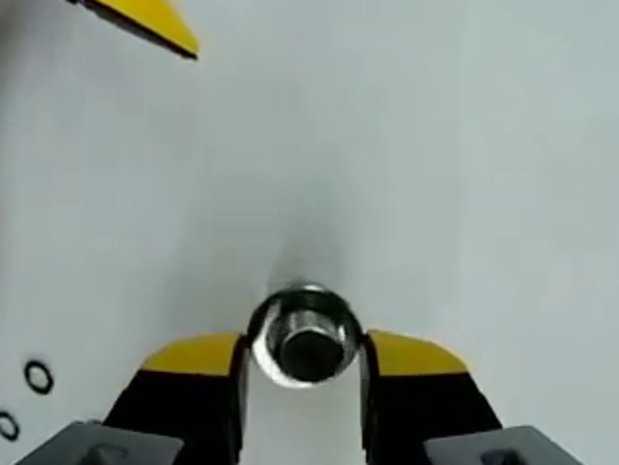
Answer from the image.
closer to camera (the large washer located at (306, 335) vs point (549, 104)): the large washer located at (306, 335)
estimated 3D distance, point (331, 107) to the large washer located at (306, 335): 110mm
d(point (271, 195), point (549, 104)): 151mm
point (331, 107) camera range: 178mm
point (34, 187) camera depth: 170mm
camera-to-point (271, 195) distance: 176mm
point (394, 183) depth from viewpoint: 178mm
